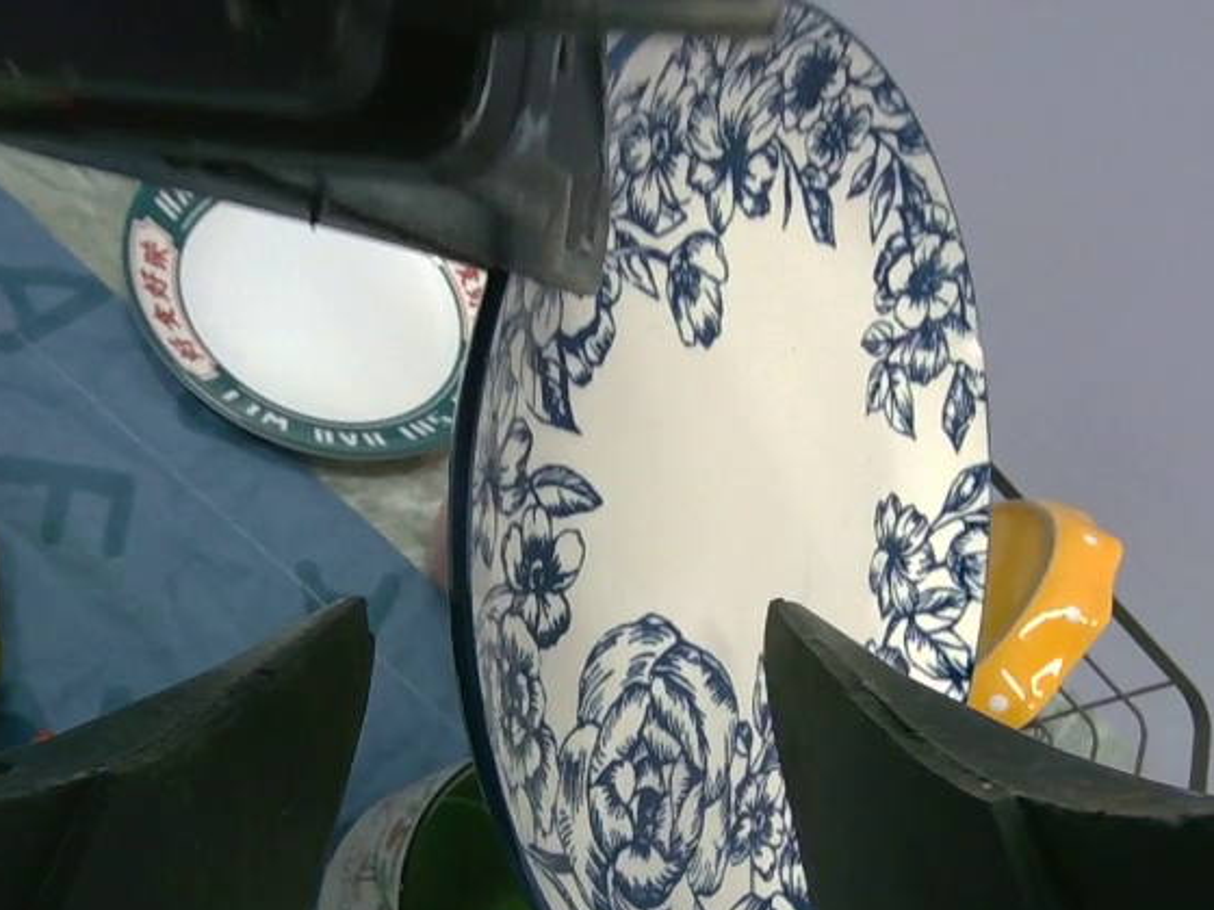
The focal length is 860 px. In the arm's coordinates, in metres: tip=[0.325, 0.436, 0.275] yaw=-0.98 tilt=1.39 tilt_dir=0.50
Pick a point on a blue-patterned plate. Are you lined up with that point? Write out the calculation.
Blue-patterned plate: pixel (718, 434)
Going straight down, the gripper lands at: (562, 620)
Gap right in the picture ≈ 0.035 m
Gap up in the picture ≈ 0.049 m
Picture right, in the arm's axes = (cos(yaw), sin(yaw)) = (cos(-0.98), sin(-0.98)) = (0.557, -0.830)
Picture up, in the arm's axes = (-sin(yaw), cos(yaw)) = (0.830, 0.557)
Move = gap right * picture right + gap up * picture up = 0.035 * (0.557, -0.830) + 0.049 * (0.830, 0.557) = (0.060, -0.002) m
Target = tip + move = (0.325, 0.436) + (0.060, -0.002) = (0.385, 0.434) m
Length of the move = sqrt(0.060^2 + (-0.002)^2) = 0.060 m
Lined up (within 0.02 m)? 0.060 >= 0.02, so no
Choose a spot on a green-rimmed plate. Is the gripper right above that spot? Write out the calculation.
Green-rimmed plate: pixel (324, 336)
Going straight down, the gripper lands at: (562, 620)
Gap right in the picture ≈ -0.026 m
Gap up in the picture ≈ 0.236 m
Picture right, in the arm's axes = (cos(yaw), sin(yaw)) = (cos(-0.98), sin(-0.98)) = (0.557, -0.830)
Picture up, in the arm's axes = (-sin(yaw), cos(yaw)) = (0.830, 0.557)
Move = gap right * picture right + gap up * picture up = -0.026 * (0.557, -0.830) + 0.236 * (0.830, 0.557) = (0.181, 0.153) m
Target = tip + move = (0.325, 0.436) + (0.181, 0.153) = (0.506, 0.589) m
Length of the move = sqrt(0.181^2 + 0.153^2) = 0.237 m
Lined up (within 0.02 m)? 0.237 >= 0.02, so no
